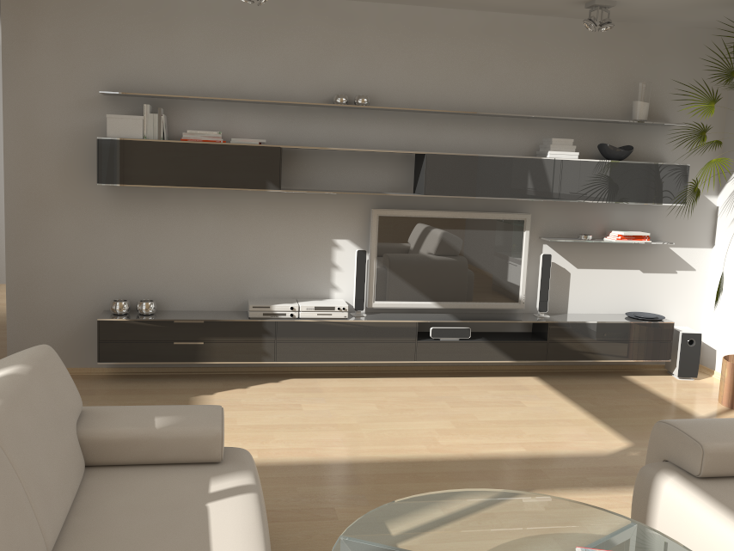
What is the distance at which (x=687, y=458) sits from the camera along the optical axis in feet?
9.82

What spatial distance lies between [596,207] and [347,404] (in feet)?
8.30

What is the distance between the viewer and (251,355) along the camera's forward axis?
5.30 m

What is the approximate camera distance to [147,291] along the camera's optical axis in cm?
540

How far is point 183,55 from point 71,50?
0.73 metres

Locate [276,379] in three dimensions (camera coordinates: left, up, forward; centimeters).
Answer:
(65, -75, 548)

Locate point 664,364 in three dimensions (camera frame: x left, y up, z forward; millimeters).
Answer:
(-2422, -726, 6246)

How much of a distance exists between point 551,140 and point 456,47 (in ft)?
3.17

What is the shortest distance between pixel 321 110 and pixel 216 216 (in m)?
1.06

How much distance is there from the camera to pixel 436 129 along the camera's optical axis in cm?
561

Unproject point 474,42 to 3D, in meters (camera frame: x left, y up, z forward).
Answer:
(-0.78, 1.71, 5.56)

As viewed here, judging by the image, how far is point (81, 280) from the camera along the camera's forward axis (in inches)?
209

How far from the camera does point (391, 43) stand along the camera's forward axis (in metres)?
5.45

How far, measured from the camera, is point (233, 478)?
275 cm

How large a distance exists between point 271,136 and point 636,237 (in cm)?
284

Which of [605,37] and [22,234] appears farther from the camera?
[605,37]

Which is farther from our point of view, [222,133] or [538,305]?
[538,305]

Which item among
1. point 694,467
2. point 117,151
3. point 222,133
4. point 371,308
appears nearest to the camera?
point 694,467

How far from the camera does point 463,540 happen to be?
249 centimetres

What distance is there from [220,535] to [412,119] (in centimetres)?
384

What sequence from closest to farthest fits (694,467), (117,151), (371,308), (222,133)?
(694,467), (117,151), (222,133), (371,308)

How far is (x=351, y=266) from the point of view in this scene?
5.65 meters

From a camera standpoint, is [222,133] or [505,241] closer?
[222,133]
